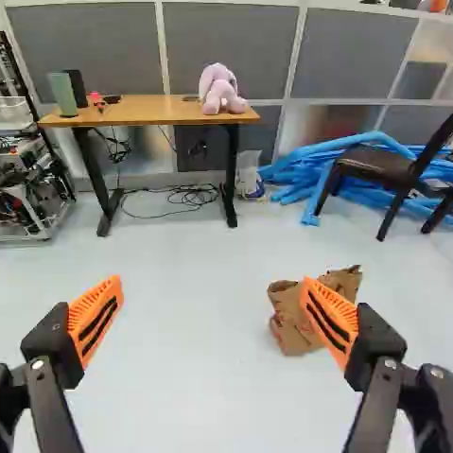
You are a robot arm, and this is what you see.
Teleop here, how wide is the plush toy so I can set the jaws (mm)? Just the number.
199
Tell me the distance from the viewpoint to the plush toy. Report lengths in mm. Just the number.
1114
